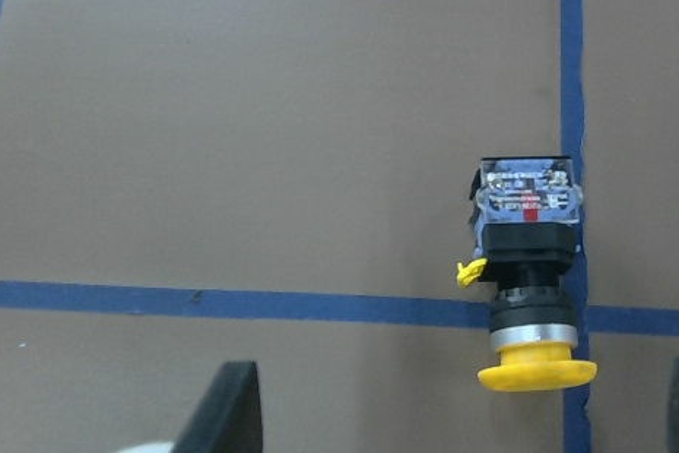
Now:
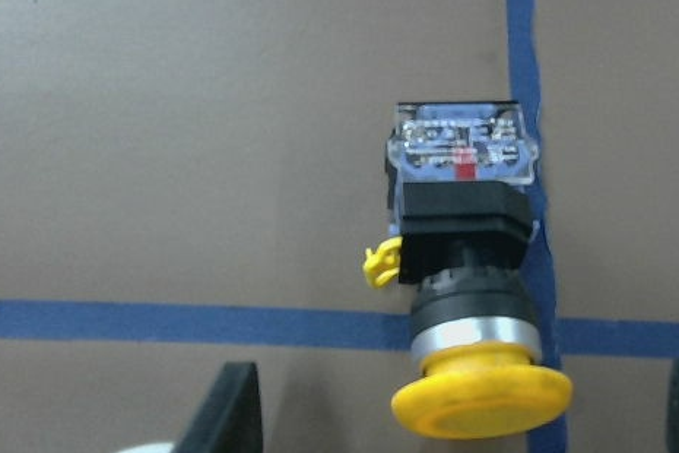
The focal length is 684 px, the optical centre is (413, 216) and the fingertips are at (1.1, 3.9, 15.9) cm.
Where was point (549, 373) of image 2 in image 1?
[584, 363]
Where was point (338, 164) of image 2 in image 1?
[431, 185]
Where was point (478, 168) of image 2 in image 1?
[540, 212]
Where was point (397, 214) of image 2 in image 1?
[481, 241]
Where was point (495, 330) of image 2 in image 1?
[549, 333]
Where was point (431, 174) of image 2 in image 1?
[506, 216]
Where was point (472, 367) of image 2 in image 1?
[534, 357]
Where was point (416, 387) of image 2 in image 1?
[497, 369]
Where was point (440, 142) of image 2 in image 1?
[513, 191]
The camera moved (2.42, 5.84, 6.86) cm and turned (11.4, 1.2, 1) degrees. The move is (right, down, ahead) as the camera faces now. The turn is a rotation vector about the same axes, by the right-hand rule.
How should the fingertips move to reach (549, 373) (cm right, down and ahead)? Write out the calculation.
In image 1: (584, 363)
Lens distortion: small
With the camera's turn undone = (584, 363) rotated by (-11.4, -1.2, -1) degrees = (583, 509)
Shift in y = 509 − 373 = 136 px
Pixels from centre = 509 − 216 = 293 px
Depth = (focal length × move down − pixels from centre × move ahead) / shift = (684 × 5.84 − 293 × 6.86) / 136 = (3994.56 − 2009.98) / 136 = 1984.58 / 136 = 14.6 cm
Right of the camera = (x − centre x) × depth / focal length = (549 − 413) × 14.6 / 684 = 2.9 cm
Down from the camera = (y − centre y) × depth / focal length = (373 − 216) × 14.6 / 684 = 3.4 cm
Offset = (right, down, depth) − fingertips = (2.9, 3.4, 14.6) − (1.1, 3.9, 15.9) = (1.8, -0.5, -1.3) cm
Between the fingers? yes
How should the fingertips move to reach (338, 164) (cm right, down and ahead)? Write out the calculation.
In image 1: (431, 185)
Lens distortion: small
With the camera's turn undone = (431, 185) rotated by (-11.4, -1.2, -1) degrees = (417, 322)
Shift in y = 322 − 164 = 158 px
Pixels from centre = 322 − 216 = 106 px
Depth = (focal length × move down − pixels from centre × move ahead) / shift = (684 × 5.84 − 106 × 6.86) / 158 = (3994.56 − 727.16) / 158 = 3267.4 / 158 = 20.7 cm
Right of the camera = (x − centre x) × depth / focal length = (338 − 413) × 20.7 / 684 = -2.3 cm
Down from the camera = (y − centre y) × depth / focal length = (164 − 216) × 20.7 / 684 = -1.6 cm
Offset = (right, down, depth) − fingertips = (-2.3, -1.6, 20.7) − (1.1, 3.9, 15.9) = (-3.4, -5.5, 4.8) cm
Between the fingers? no
